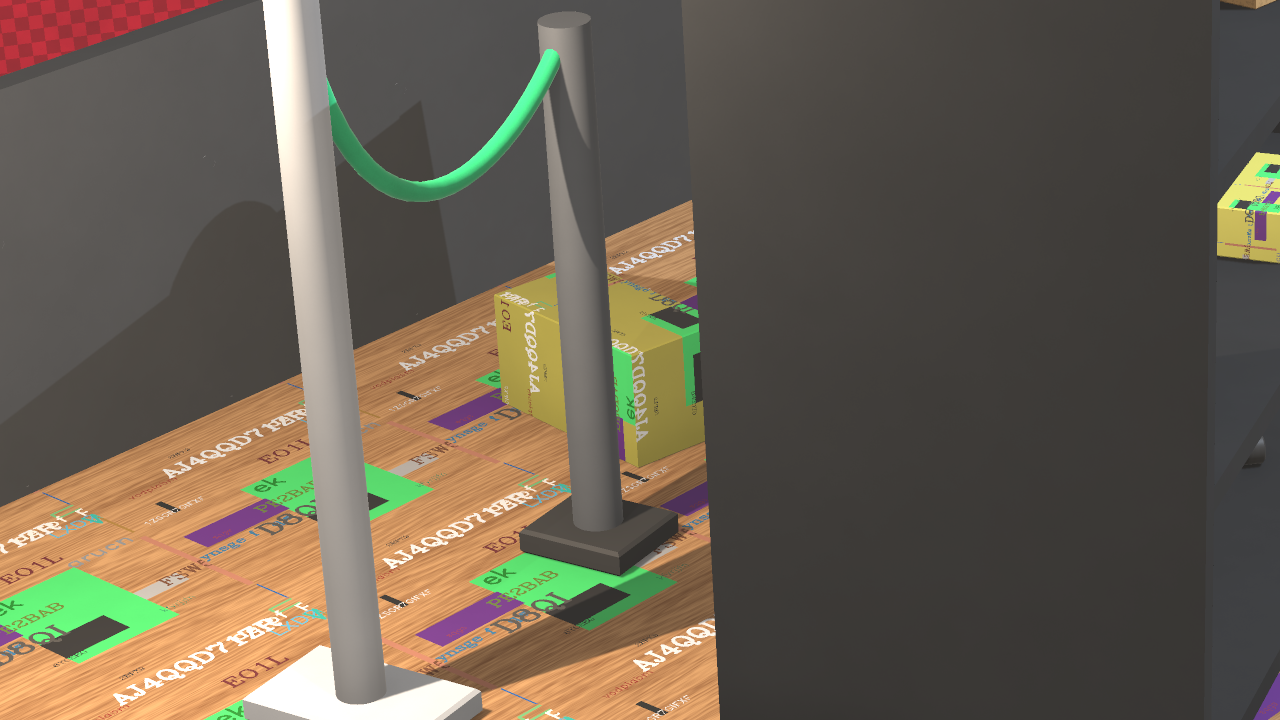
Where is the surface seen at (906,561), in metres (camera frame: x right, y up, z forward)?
(0.128, -0.097, 1.652)

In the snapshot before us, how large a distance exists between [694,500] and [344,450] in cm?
33.7

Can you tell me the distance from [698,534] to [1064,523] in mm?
373

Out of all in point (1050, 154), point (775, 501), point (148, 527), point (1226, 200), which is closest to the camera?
point (1050, 154)

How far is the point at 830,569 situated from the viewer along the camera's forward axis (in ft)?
5.484

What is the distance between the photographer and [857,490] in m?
1.647

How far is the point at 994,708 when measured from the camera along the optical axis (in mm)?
1664

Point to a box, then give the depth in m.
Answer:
(639,365), 2.000 m

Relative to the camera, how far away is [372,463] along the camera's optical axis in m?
2.051

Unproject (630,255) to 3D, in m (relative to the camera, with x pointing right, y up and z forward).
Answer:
(-0.006, 0.071, 2.330)

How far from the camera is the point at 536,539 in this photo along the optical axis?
1.921 metres

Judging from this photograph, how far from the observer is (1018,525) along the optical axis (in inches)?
63.71

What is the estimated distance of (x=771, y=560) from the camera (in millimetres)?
1684

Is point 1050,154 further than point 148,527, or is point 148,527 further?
point 148,527

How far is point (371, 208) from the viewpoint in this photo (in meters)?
2.288

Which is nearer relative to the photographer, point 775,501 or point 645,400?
point 775,501

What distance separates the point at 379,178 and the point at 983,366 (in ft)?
1.042

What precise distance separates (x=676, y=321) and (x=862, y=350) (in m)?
0.429
